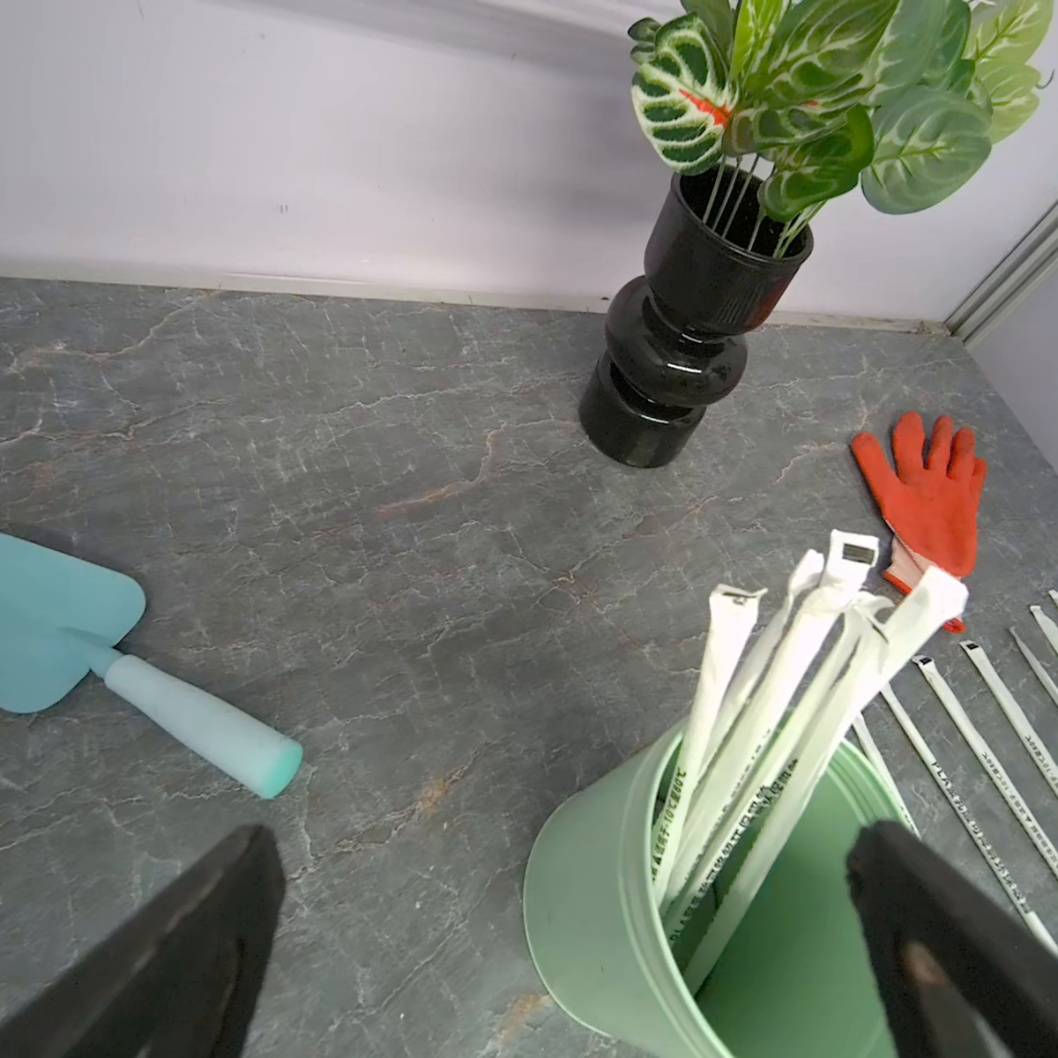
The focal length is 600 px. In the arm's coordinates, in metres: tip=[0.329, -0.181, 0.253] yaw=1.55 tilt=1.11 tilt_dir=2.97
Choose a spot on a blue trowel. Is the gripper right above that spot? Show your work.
Blue trowel: at (41, 622)
Where the gripper would land: (415, 938)
Offset right in the image ~ -0.202 m
Offset up in the image ~ 0.121 m
Image right, in the arm's axes = (cos(yaw), sin(yaw)) = (cos(1.55), sin(1.55)) = (0.021, 1.000)
Image up, in the arm's axes = (-sin(yaw), cos(yaw)) = (-1.000, 0.021)
Move = offset right * image right + offset up * image up = -0.202 * (0.021, 1.000) + 0.121 * (-1.000, 0.021) = (-0.125, -0.199) m
New position = tip + move = (0.329, -0.181) + (-0.125, -0.199) = (0.204, -0.380) m
Length of the move = sqrt((-0.125)**2 + (-0.199)**2) = 0.235 m
Lined up (within 0.02 m)? 0.235 >= 0.02, so no
